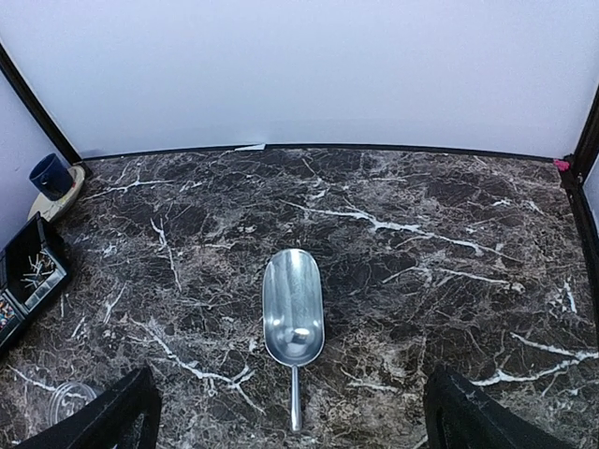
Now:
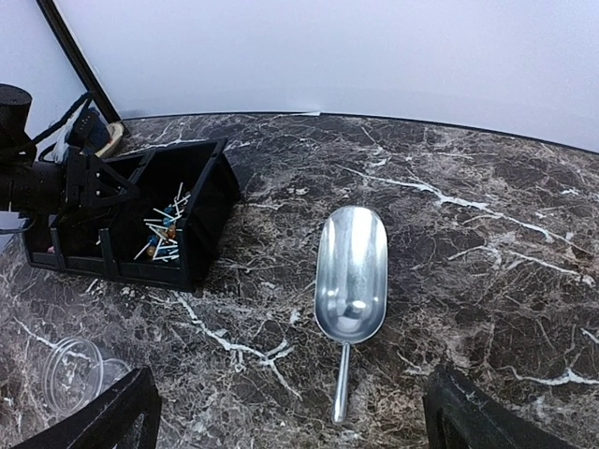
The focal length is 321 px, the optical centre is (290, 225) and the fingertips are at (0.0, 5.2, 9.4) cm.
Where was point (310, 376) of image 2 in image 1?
[270, 394]
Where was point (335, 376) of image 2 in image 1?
[290, 393]
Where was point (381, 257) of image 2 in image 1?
[317, 290]
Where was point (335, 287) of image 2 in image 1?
[281, 319]
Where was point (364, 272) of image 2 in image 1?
[306, 304]
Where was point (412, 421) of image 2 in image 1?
[358, 425]
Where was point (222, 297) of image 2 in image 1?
[190, 333]
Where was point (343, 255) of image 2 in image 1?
[285, 291]
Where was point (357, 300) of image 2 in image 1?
[302, 328]
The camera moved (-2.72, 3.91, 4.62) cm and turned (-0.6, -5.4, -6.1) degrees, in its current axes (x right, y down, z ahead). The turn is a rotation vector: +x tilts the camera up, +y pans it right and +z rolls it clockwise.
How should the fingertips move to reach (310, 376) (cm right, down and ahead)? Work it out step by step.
Match in image 1: (270, 394)
Lens distortion: too large to triangulate
Depth by eye ≈ 25.2 cm
Right of the camera ≈ 1.7 cm
Down from the camera ≈ 12.8 cm
Offset = (right, down, depth) - fingertips = (1.7, 12.8, 25.2) - (0.0, 5.2, 9.4) = (1.7, 7.6, 15.8) cm
Between the fingers? no
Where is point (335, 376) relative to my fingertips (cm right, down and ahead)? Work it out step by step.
Match in image 1: (290, 393)
Lens distortion: too large to triangulate
Depth by eye ≈ 24.6 cm
Right of the camera ≈ 3.8 cm
Down from the camera ≈ 12.6 cm
Offset = (right, down, depth) - fingertips = (3.8, 12.6, 24.6) - (0.0, 5.2, 9.4) = (3.8, 7.4, 15.2) cm
Between the fingers? no
